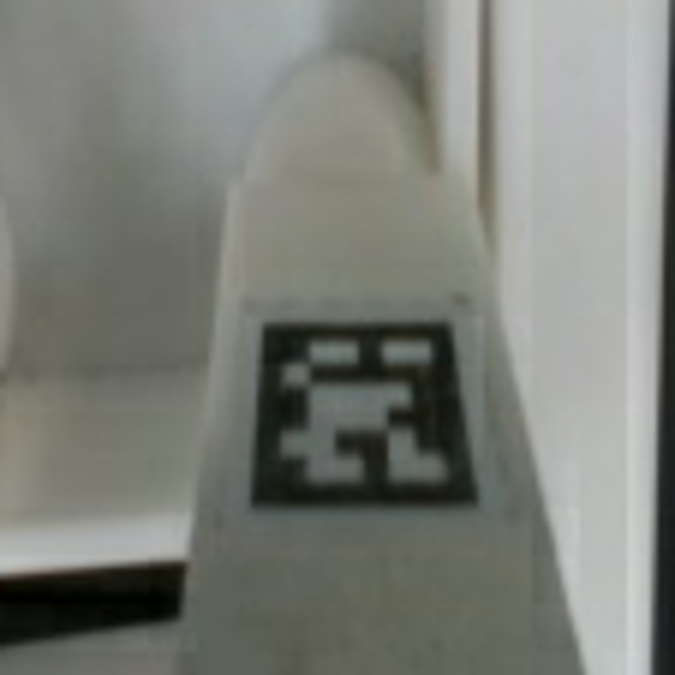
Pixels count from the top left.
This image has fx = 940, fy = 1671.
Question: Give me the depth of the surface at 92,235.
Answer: 14.7cm

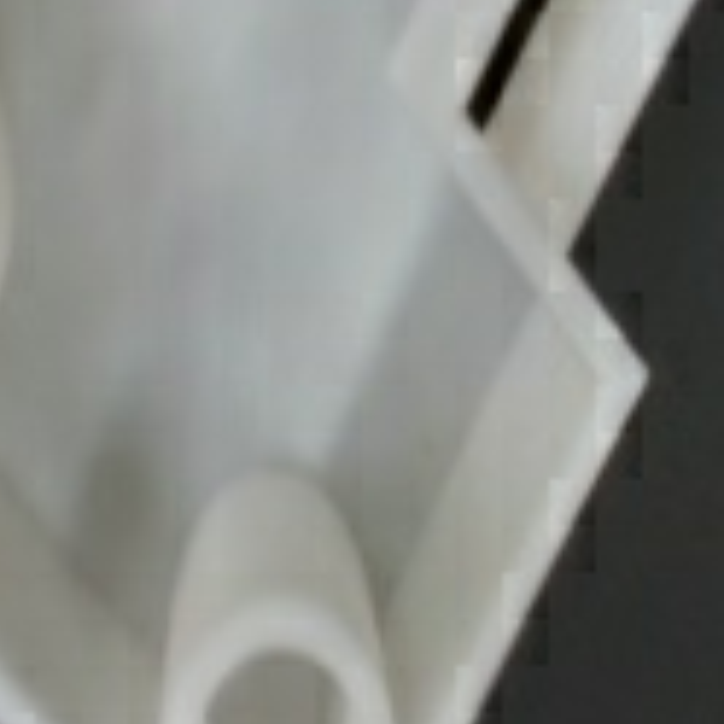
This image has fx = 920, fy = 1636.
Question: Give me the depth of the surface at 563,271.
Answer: 11.6cm

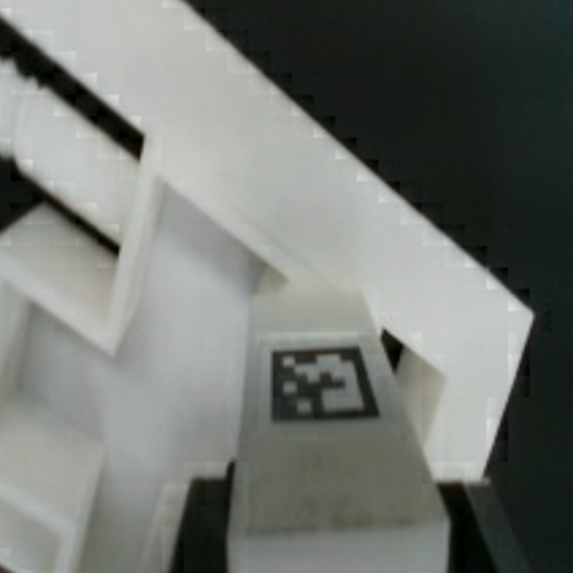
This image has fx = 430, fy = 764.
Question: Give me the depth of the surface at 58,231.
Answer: 13.6cm

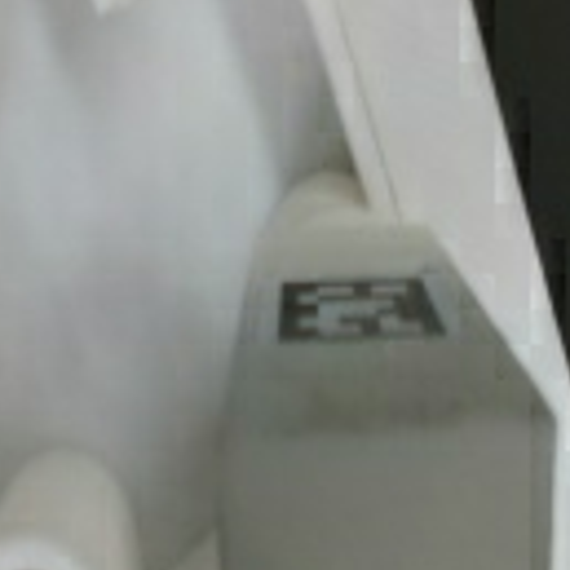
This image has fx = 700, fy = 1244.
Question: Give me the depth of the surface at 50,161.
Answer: 14.9cm

